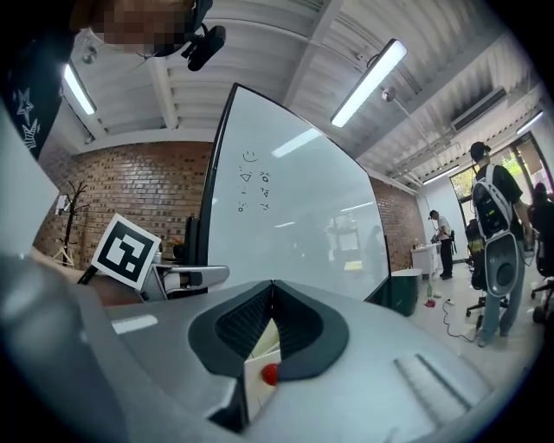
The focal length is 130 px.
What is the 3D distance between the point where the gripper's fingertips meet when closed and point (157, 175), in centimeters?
157.7

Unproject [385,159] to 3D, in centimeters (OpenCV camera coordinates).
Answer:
(209.5, -112.0, 195.6)

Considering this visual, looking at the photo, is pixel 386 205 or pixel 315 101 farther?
pixel 386 205

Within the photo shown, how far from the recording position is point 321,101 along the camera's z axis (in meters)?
1.173

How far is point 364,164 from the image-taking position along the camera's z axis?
2101 mm

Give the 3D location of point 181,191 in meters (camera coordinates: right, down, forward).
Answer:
(-0.902, -0.250, 1.072)

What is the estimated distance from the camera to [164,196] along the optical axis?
100.2 centimetres

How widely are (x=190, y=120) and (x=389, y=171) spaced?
3724 mm

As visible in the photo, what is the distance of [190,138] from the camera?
1.232 m

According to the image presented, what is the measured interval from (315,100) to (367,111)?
0.716 m

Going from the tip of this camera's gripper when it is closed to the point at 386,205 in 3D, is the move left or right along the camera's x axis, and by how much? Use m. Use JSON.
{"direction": "right", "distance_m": 1.918}

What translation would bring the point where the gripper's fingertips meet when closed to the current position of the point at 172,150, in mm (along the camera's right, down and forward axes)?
(-1138, -794, 1021)

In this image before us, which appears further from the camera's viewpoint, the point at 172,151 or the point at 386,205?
the point at 386,205

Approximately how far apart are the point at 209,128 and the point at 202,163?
0.699 m

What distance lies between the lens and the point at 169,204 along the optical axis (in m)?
1.005

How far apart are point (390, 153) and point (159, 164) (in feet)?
11.321

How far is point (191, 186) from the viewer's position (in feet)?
3.667

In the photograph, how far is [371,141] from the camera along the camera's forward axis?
1.553m

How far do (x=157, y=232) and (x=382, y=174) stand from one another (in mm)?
3562

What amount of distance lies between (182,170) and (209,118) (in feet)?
2.619

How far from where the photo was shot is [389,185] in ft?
7.007

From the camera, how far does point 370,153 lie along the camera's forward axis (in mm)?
1876

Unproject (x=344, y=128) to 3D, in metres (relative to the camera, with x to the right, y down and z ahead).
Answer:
(0.953, -1.262, 1.512)
